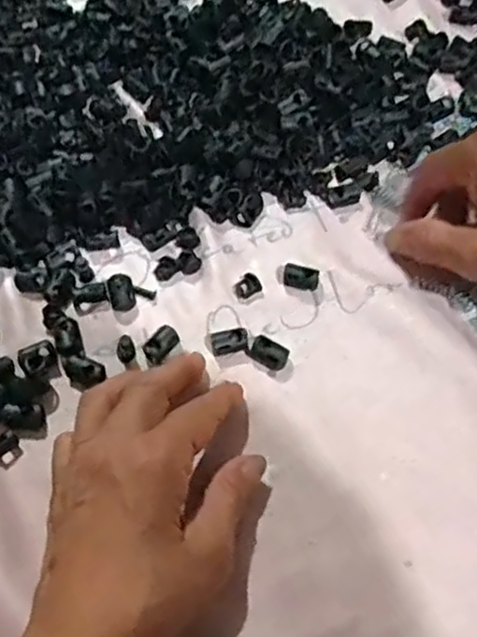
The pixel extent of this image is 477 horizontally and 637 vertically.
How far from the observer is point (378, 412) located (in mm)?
332

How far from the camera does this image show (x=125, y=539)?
0.242 meters

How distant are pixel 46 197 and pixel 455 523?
28.2cm

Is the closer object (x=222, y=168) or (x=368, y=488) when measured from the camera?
(x=368, y=488)

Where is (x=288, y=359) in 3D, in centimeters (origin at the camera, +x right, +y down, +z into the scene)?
(2.7, 2.3, 35.3)

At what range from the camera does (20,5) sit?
0.499 metres

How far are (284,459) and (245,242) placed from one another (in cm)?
13.6

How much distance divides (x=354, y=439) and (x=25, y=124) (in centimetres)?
28.3

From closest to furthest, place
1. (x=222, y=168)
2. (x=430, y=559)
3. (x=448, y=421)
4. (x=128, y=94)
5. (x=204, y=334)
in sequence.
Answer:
(x=430, y=559) → (x=448, y=421) → (x=204, y=334) → (x=222, y=168) → (x=128, y=94)

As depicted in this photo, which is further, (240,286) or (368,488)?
(240,286)

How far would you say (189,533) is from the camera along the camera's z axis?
257 millimetres

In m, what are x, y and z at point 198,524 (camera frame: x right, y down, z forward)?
(-0.016, 0.084, 0.262)

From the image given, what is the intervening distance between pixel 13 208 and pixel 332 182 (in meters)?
0.192

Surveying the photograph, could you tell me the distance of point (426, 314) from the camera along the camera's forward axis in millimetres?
365

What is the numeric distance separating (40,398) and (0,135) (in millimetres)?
180

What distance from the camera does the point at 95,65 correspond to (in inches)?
18.28

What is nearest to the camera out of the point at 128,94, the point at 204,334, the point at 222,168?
the point at 204,334

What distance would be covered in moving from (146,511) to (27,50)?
360mm

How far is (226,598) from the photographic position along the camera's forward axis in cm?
27.6

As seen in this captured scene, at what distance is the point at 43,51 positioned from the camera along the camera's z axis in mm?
473

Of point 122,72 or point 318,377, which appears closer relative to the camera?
point 318,377

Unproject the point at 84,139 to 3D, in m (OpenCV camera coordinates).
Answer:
(-0.100, -0.115, 0.430)

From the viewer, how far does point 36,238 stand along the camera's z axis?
0.378m
